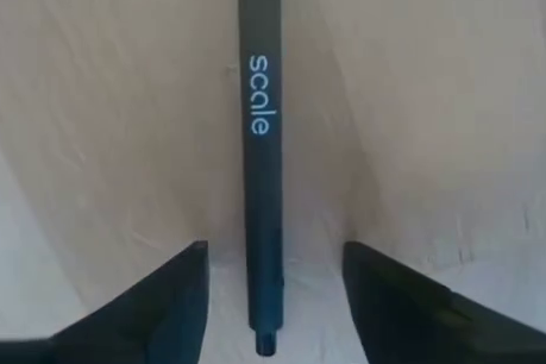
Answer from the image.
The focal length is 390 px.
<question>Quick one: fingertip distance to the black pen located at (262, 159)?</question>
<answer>3 cm</answer>
